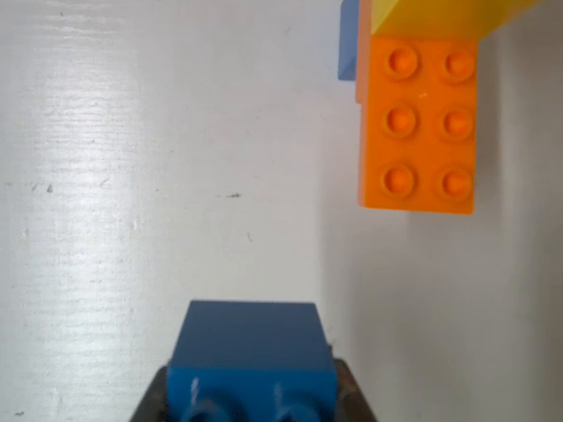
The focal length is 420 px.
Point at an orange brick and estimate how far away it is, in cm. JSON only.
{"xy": [421, 87], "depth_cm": 12.3}
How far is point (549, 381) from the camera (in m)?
0.18
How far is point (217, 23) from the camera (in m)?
0.19
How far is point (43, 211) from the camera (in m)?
0.19
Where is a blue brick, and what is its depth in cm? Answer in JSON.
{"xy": [251, 372], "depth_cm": 7.4}
